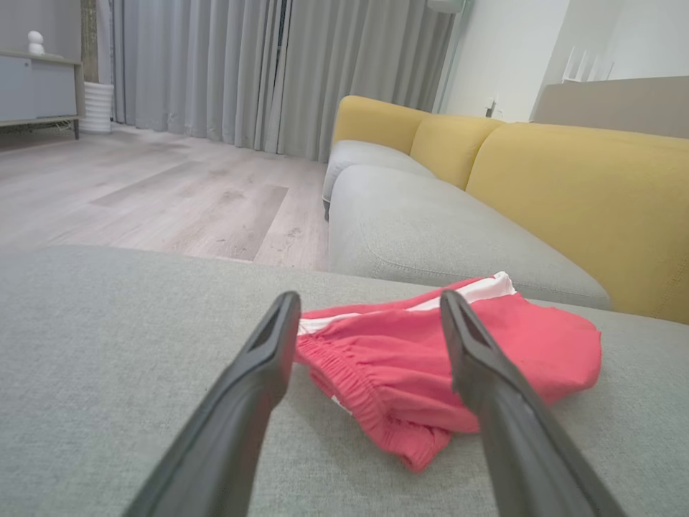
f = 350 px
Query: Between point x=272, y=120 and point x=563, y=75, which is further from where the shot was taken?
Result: Point x=272, y=120.
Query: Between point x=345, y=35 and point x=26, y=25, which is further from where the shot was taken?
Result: Point x=345, y=35.
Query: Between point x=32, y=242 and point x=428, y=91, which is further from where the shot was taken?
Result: Point x=428, y=91.
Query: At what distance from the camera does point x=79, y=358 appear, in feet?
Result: About 0.8ft.
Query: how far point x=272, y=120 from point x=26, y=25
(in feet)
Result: About 5.8ft.
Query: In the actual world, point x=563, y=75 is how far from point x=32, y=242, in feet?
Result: About 7.4ft.
